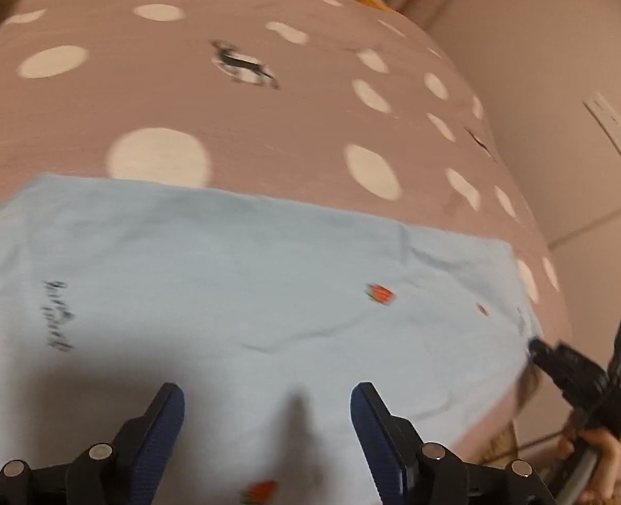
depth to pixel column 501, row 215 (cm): 49.1
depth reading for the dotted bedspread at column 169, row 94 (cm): 23.0
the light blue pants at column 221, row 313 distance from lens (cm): 15.5
